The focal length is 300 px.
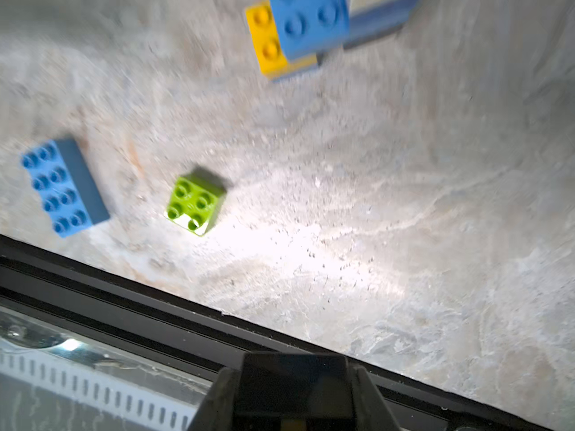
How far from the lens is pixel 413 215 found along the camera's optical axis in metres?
0.213

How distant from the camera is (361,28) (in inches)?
5.96

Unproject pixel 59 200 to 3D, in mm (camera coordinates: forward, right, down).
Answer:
(220, -167, -10)

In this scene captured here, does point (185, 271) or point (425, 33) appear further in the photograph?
point (185, 271)

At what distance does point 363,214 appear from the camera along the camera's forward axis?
0.708ft

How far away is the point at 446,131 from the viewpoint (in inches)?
7.80

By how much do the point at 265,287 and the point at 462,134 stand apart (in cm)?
17.1

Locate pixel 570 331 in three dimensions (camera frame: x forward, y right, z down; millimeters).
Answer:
(224, 211, 81)

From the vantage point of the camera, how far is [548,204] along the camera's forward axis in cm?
20.4

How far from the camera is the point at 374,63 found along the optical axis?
19.2cm

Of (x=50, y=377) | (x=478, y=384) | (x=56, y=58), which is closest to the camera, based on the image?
(x=56, y=58)

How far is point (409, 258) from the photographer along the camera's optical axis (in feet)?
0.724

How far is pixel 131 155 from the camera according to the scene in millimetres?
221

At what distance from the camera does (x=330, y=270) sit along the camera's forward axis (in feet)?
0.749

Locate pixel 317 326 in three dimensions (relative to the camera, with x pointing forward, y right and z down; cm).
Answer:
(24.0, 2.5, 8.2)

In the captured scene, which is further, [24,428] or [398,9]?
[24,428]

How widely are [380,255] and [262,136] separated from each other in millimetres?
117

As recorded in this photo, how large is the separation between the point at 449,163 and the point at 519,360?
15.8 centimetres

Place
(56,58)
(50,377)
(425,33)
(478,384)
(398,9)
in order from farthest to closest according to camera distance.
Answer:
(50,377)
(478,384)
(56,58)
(425,33)
(398,9)

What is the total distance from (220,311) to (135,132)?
0.142 metres

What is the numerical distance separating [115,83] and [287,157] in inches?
5.09

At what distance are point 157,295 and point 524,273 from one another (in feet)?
0.918

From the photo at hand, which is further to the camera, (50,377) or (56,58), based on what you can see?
(50,377)
